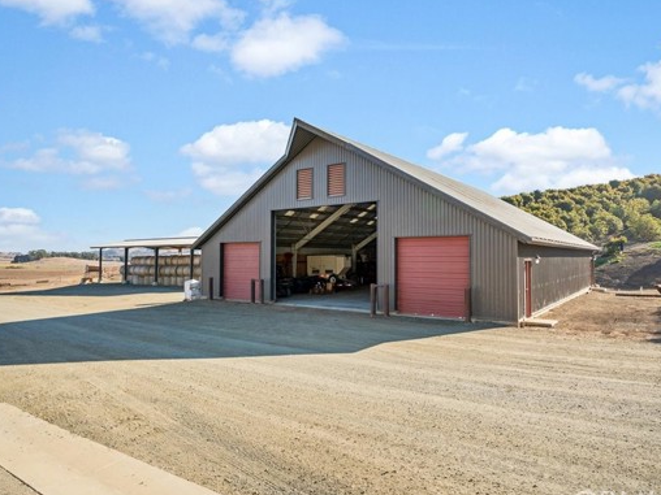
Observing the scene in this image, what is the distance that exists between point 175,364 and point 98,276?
35454mm

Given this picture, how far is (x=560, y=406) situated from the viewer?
220 inches

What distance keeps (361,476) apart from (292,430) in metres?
1.31

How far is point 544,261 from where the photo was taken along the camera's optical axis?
15648mm

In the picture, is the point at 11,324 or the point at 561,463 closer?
the point at 561,463

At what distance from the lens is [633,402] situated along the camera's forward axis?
5.64 metres

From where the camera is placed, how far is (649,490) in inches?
138

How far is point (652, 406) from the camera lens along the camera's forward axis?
5.47 m

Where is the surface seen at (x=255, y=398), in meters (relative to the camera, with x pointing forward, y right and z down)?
(6.35, -1.00, 2.04)

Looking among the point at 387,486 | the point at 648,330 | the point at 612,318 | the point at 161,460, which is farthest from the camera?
the point at 612,318

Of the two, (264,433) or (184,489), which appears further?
(264,433)

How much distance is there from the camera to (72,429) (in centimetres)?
559

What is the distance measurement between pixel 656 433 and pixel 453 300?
30.0 ft

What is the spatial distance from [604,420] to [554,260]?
13.5 m

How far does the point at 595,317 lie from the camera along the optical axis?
13944mm

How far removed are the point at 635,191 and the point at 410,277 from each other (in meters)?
65.9

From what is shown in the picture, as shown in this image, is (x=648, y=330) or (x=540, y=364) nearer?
(x=540, y=364)

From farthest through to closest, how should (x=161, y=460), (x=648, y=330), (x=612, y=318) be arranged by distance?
1. (x=612, y=318)
2. (x=648, y=330)
3. (x=161, y=460)

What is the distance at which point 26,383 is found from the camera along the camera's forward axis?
766cm

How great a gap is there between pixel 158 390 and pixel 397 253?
31.5 feet

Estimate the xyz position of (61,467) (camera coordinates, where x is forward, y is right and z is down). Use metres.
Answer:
(4.58, -2.54, 2.08)

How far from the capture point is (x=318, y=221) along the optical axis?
892 inches

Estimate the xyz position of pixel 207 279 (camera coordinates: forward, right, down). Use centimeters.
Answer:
(2131, -551, 147)
